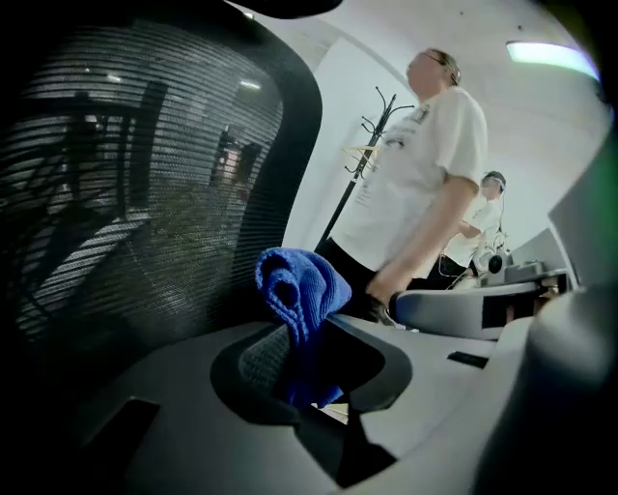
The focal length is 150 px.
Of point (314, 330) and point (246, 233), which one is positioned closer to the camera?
point (314, 330)

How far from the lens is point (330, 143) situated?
101.1 centimetres

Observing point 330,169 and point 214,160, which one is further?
point 330,169

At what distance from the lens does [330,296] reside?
9.7 cm

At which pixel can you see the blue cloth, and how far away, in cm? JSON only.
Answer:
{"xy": [300, 289], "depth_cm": 9.3}

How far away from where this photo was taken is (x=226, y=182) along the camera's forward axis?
0.377 feet

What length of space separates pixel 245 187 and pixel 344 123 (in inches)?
49.95

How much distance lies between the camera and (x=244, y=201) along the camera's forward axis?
13.5 centimetres

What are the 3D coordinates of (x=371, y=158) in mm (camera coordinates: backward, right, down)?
(-938, 475, -645)

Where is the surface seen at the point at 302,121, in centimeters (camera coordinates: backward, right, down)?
(-13.8, -0.5, -14.2)

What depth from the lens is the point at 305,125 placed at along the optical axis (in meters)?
0.142

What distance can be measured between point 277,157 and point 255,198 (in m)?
0.051

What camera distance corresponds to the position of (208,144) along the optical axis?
0.089 m

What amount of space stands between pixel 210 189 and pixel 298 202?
1.150 meters

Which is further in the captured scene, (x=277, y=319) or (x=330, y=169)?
(x=330, y=169)

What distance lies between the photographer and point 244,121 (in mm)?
103

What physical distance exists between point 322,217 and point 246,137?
4.056 ft

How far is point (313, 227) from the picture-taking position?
4.468ft

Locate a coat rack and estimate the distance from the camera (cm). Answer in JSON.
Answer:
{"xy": [373, 145], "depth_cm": 88.3}
